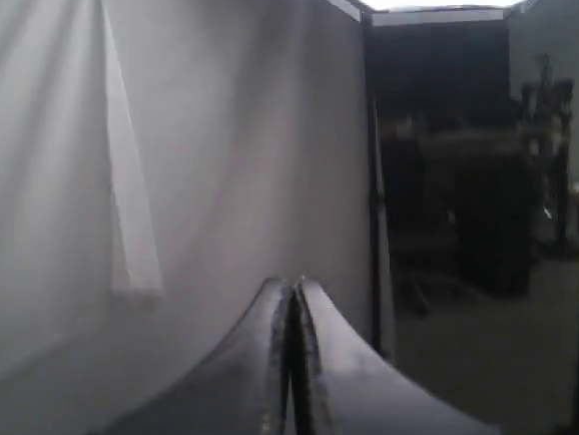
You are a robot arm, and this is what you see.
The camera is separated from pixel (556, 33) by 2188 millimetres.
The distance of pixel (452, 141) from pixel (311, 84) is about 1271 millimetres.
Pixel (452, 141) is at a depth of 2215 millimetres.
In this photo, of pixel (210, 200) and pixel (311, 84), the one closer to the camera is pixel (210, 200).
